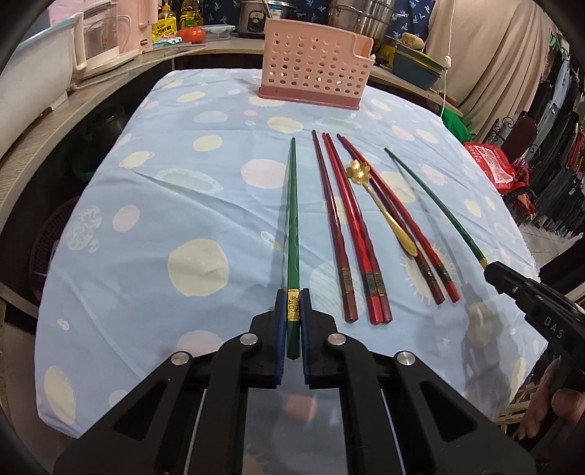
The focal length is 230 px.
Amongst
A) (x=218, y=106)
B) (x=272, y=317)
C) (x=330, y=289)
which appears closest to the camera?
(x=272, y=317)

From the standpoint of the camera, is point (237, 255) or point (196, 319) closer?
point (196, 319)

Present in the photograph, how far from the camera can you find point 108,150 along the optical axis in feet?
1.300

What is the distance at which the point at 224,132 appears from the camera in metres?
0.246

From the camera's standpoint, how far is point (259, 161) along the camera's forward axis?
0.729 feet

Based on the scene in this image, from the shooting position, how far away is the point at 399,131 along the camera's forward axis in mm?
333

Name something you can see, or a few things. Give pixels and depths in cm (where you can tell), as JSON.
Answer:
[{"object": "green chopstick", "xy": [292, 219], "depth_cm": 17.2}, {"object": "pink perforated utensil holder", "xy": [316, 67], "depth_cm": 28.3}, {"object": "curved counter", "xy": [55, 120]}, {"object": "gold flower spoon", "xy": [380, 202], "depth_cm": 21.7}]

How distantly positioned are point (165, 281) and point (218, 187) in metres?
0.096

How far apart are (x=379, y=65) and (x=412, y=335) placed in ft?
3.362

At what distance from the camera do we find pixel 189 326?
125mm

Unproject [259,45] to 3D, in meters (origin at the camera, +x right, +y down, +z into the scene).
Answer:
(-0.110, -0.633, 0.538)

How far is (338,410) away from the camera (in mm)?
108

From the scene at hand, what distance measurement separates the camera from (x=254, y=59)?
543 millimetres

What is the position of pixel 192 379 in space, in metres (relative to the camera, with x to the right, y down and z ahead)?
(-0.035, 0.049, 0.061)

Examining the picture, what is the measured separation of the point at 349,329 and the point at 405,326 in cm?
4.7

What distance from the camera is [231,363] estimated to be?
6.4cm

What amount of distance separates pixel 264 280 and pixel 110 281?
0.399 ft

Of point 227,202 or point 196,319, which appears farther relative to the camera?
point 227,202
